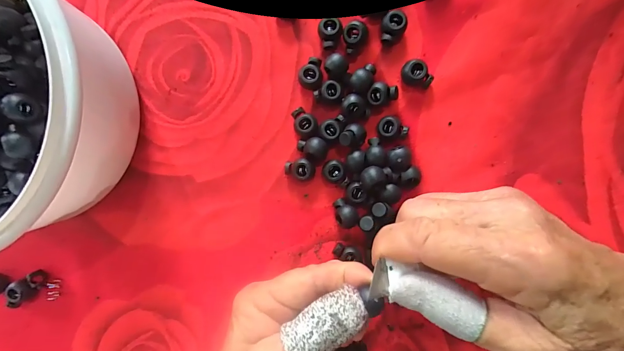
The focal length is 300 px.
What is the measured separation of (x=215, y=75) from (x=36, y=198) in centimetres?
11.8

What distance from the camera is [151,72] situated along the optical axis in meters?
0.201

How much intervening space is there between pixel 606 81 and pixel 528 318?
15.9 cm

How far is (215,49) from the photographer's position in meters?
0.199

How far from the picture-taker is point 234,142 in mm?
202

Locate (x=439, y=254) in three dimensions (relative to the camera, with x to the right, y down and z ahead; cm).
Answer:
(5.3, 3.3, 12.5)

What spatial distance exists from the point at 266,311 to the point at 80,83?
0.141 m

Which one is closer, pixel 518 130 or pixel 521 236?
pixel 521 236

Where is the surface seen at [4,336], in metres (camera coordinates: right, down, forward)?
(-0.217, 0.114, 0.211)

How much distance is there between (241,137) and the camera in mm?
202

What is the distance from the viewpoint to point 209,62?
200 millimetres

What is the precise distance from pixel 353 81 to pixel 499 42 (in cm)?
9.4

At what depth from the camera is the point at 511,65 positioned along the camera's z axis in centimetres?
18.7

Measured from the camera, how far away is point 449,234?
12.5 cm

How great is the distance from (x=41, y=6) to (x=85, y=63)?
2.5 centimetres

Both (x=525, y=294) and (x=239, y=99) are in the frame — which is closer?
(x=525, y=294)

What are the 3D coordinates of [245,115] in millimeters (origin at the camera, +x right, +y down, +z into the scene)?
(-45, -40, 202)

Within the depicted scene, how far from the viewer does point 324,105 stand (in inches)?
7.86

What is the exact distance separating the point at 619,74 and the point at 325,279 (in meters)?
0.216

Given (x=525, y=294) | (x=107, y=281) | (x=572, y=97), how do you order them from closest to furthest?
(x=525, y=294)
(x=572, y=97)
(x=107, y=281)

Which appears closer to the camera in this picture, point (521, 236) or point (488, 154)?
point (521, 236)

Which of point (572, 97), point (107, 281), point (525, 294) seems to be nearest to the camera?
point (525, 294)

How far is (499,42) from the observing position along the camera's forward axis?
18.6cm
